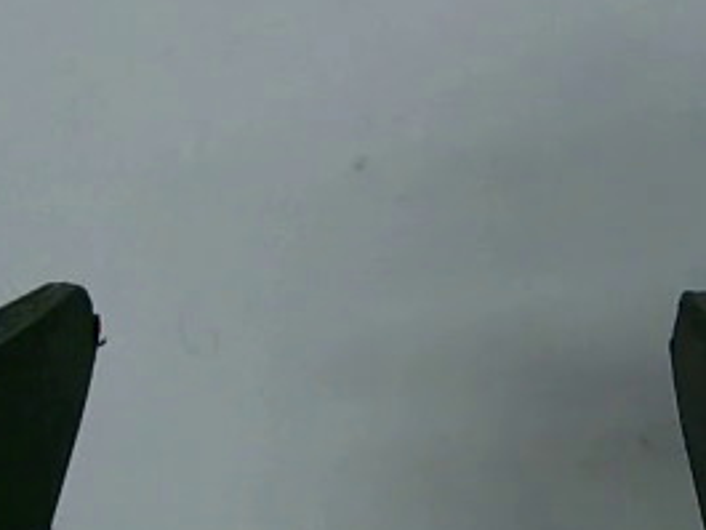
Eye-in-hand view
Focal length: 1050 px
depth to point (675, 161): 24 cm
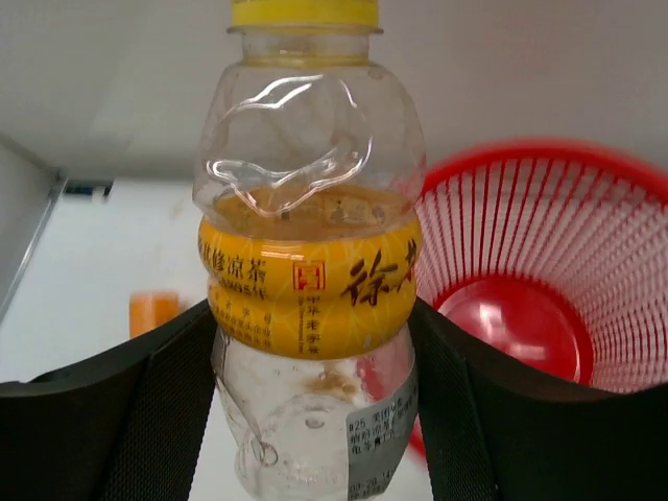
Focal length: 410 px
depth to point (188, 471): 11 cm
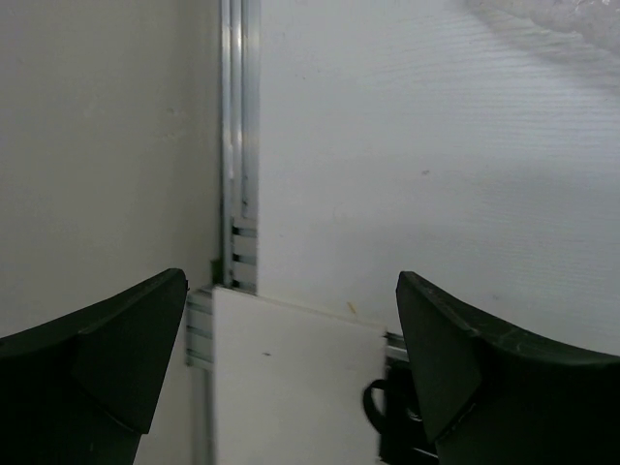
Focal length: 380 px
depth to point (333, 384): 35 cm
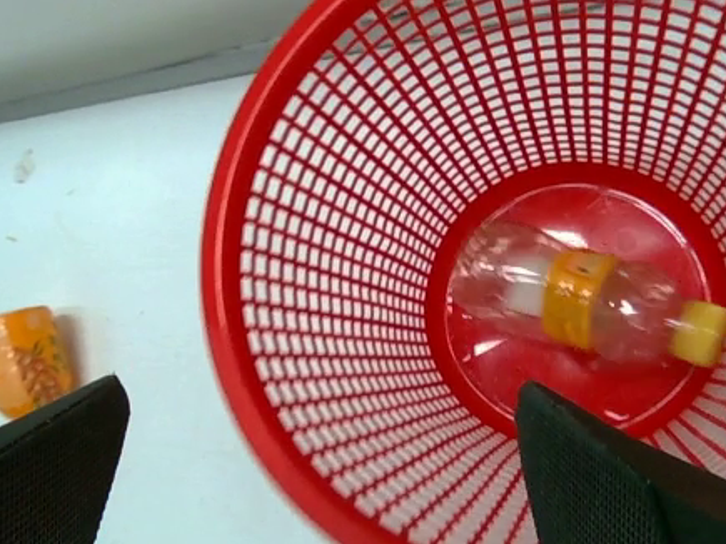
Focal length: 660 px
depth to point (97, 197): 59 cm
